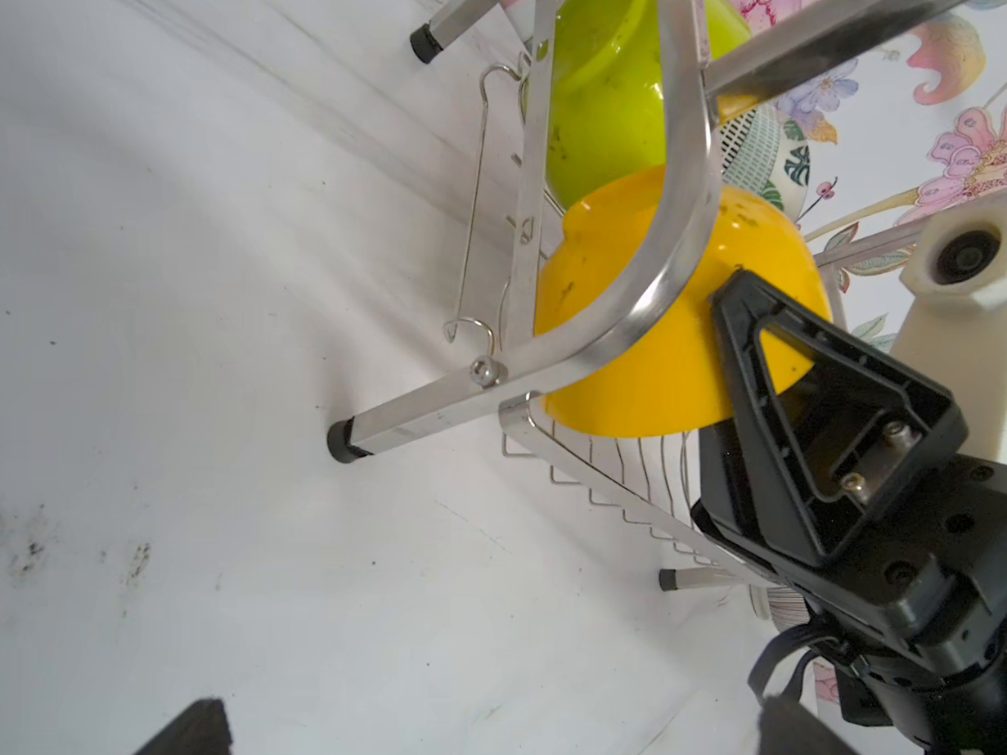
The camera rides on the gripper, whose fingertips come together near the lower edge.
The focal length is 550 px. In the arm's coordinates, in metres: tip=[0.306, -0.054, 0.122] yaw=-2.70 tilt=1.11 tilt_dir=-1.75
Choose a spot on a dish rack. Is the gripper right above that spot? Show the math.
Dish rack: at (685, 155)
Spot straight below the gripper: (190, 698)
Gap right in the image ≈ 0.041 m
Gap up in the image ≈ 0.129 m
Image right, in the arm's axes = (cos(yaw), sin(yaw)) = (cos(-2.70), sin(-2.70)) = (-0.904, -0.427)
Image up, in the arm's axes = (-sin(yaw), cos(yaw)) = (0.427, -0.904)
Move = gap right · image right + gap up · image up = 0.041 · (-0.904, -0.427) + 0.129 · (0.427, -0.904) = (0.018, -0.134) m
New position = tip + move = (0.306, -0.054) + (0.018, -0.134) = (0.324, -0.188) m
Length of the move = √(0.018² + (-0.134)²) = 0.135 m
Lined up (within 0.02 m)? 0.135 ≥ 0.02, so no
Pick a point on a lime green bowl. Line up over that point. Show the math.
Lime green bowl: at (610, 86)
Spot straight below the gripper: (190, 698)
Gap right in the image ≈ 0.084 m
Gap up in the image ≈ 0.219 m
Image right, in the arm's axes = (cos(yaw), sin(yaw)) = (cos(-2.70), sin(-2.70)) = (-0.904, -0.427)
Image up, in the arm's axes = (-sin(yaw), cos(yaw)) = (0.427, -0.904)
Move = gap right · image right + gap up · image up = 0.084 · (-0.904, -0.427) + 0.219 · (0.427, -0.904) = (0.018, -0.234) m
New position = tip + move = (0.306, -0.054) + (0.018, -0.234) = (0.324, -0.288) m
Length of the move = √(0.018² + (-0.234)²) = 0.235 m
Lined up to begin with (within 0.02 m)? 0.235 ≥ 0.02, so no
